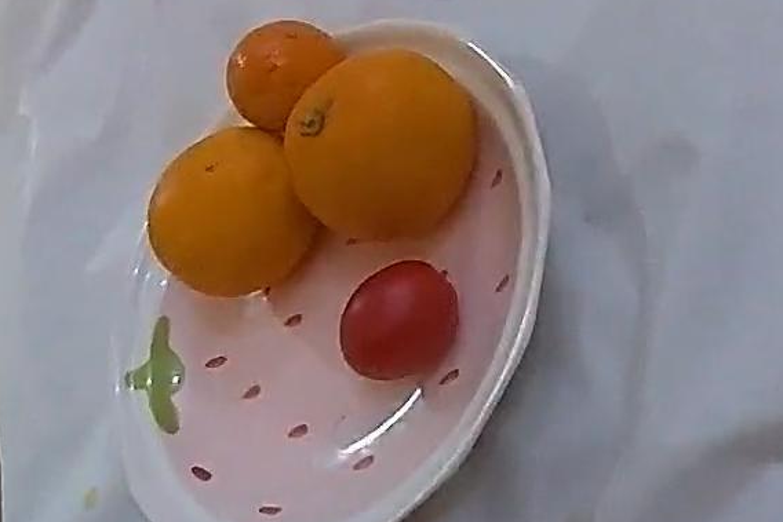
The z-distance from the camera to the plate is 29 cm.
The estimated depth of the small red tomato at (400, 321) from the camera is 25 cm.
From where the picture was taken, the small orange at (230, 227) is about 28 cm away.
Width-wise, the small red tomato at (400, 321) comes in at 4 cm.
